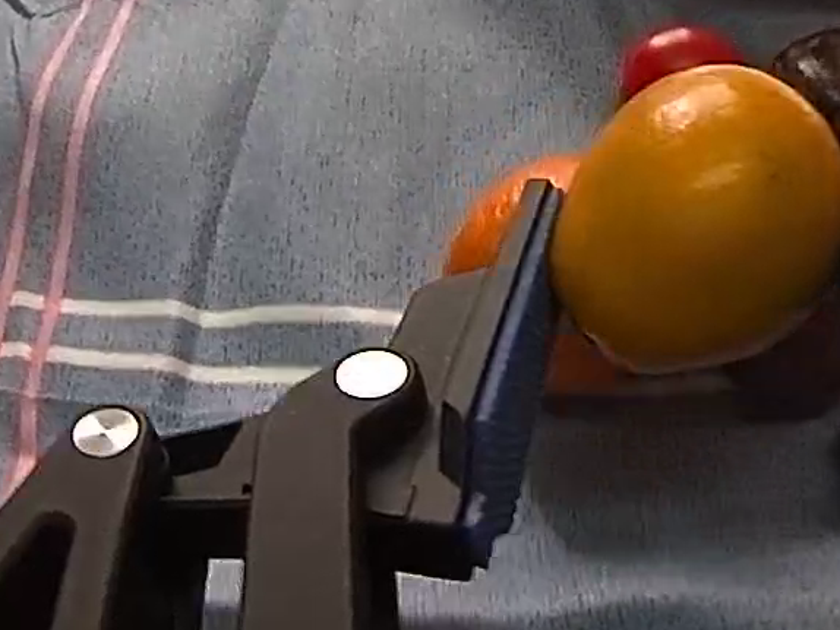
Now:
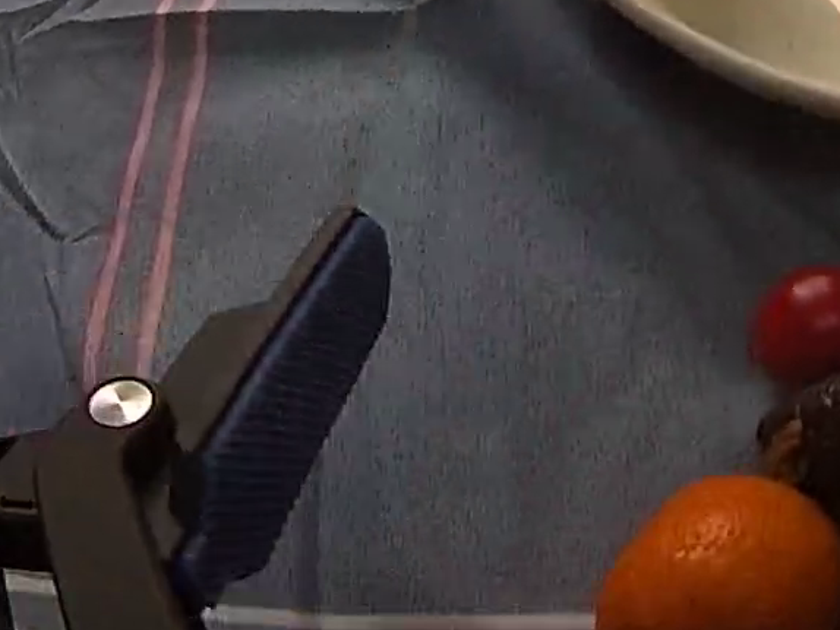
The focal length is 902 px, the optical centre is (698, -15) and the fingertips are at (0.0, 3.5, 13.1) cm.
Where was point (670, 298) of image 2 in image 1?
[553, 67]
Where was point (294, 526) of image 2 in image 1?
[193, 234]
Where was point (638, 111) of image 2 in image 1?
out of view
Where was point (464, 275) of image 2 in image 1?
[376, 45]
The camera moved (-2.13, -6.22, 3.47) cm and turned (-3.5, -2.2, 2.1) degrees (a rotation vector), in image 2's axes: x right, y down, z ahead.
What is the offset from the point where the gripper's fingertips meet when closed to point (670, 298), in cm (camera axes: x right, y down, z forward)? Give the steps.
Same point in image 1: (553, 67)
Lens distortion: small
Without the rotation = (553, 67) rotated by (3.5, 2.2, -2.1) degrees = (591, 16)
Parallax in y = 16 - 298 = -282 px
Pixels from centre = 16 - (-15) = 31 px
Depth = (focal length * move down - pixels from centre * move ahead) / parallax = (902 * (-6.22) - 31 * 3.47) / (-282) = (-5610.44 - 107.57) / (-282) = -5718.01 / (-282) = 20.3 cm
Right of the camera ≈ -0.7 cm
Down from the camera ≈ 7.4 cm
From the fingertips = (right, down, depth) - fingertips = (-0.7, 7.4, 20.3) - (0.0, 3.5, 13.1) = (-0.7, 3.9, 7.2) cm
Is that point where the fingertips would close? no
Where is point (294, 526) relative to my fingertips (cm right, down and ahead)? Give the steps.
Same point in image 1: (193, 234)
Lens distortion: too large to triangulate
Estimated depth ≈ 14.6 cm
Right of the camera ≈ -8.2 cm
Down from the camera ≈ 11.1 cm
From the fingertips = (right, down, depth) - fingertips = (-8.2, 11.1, 14.6) - (0.0, 3.5, 13.1) = (-8.2, 7.6, 1.5) cm
Is that point where the fingertips would close? no
